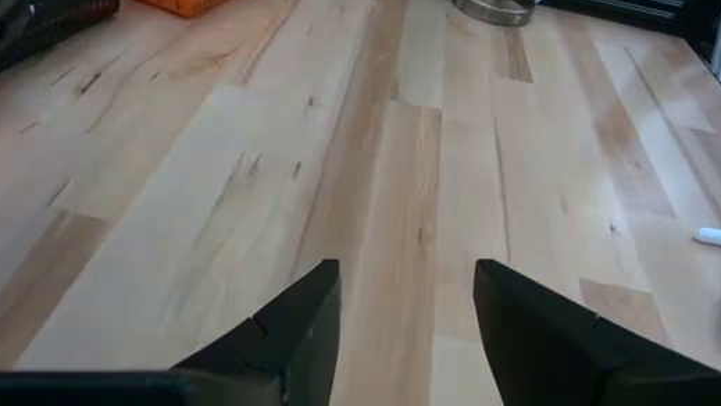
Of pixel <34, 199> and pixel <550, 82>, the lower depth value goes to pixel <34, 199>.
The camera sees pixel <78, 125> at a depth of 29 centimeters.
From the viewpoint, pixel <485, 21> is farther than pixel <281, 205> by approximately 24 centimeters.
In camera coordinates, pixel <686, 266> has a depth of 29 centimeters.
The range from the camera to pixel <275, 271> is 24 centimeters.
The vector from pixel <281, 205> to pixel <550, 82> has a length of 31 centimeters.
